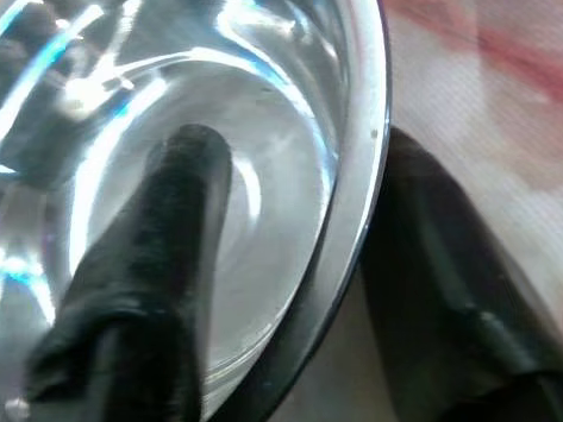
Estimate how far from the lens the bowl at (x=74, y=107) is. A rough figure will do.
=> It's 16 cm away.
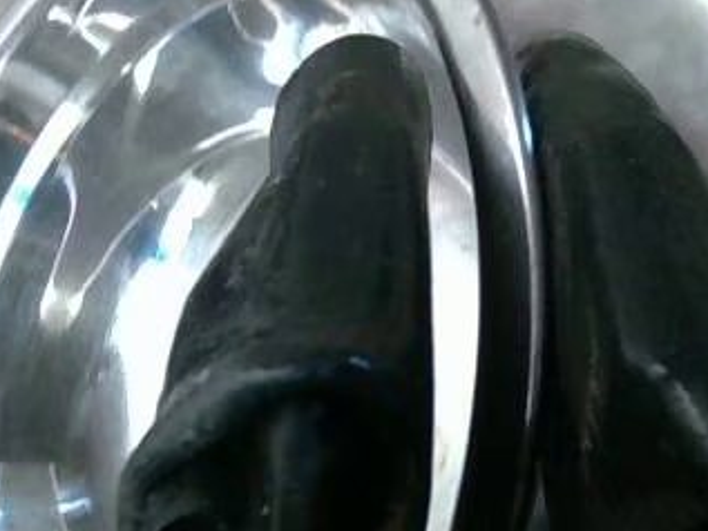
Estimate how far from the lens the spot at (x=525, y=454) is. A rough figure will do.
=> It's 7 cm away.
